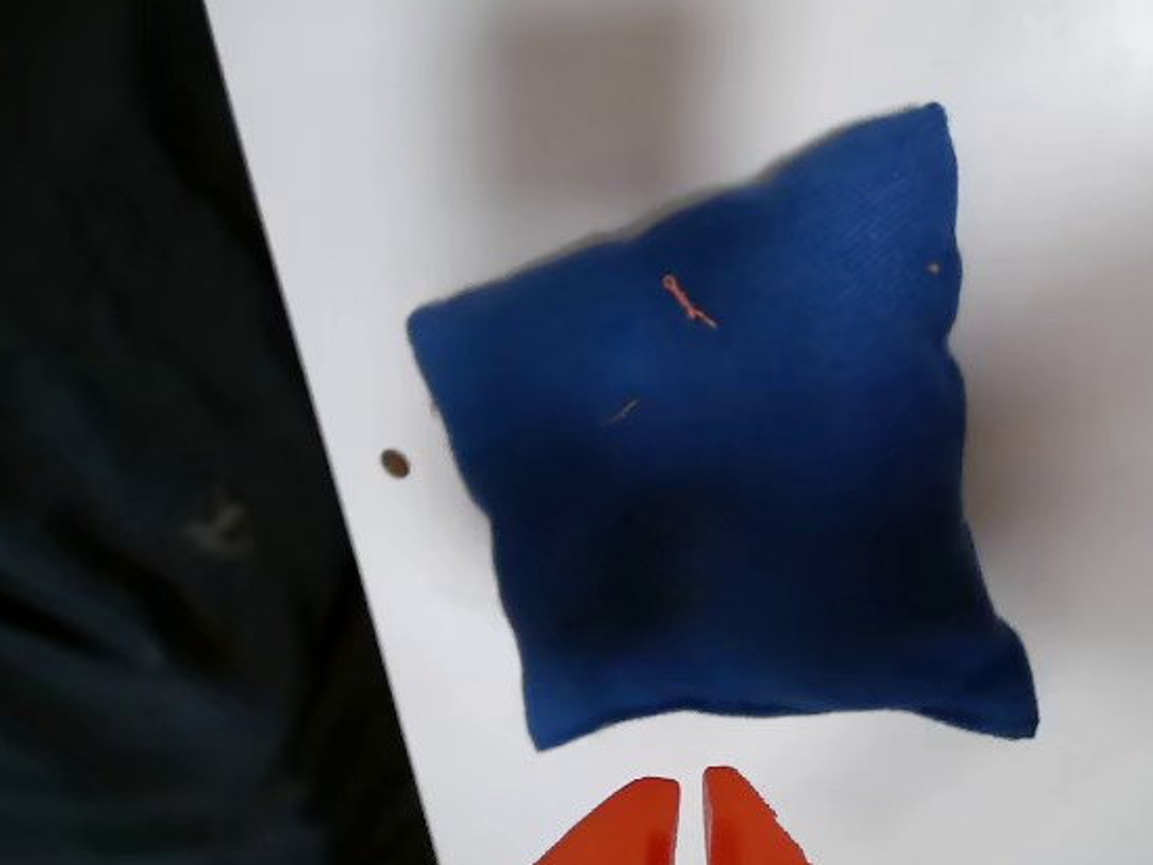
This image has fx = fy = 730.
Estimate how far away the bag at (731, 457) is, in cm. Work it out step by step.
Actual size ≈ 10.2 cm
Endpoints: (474, 496), (964, 423)
Apparent size = √((964 − 474)² + (496 − 423)²) = 495 px
Distance from the camera = focal length × actual size / apparent size = 730 × 10.2 / 495 = 15.0 cm
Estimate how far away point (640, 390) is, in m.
0.14
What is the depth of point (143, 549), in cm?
27.0
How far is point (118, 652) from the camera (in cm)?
28.6
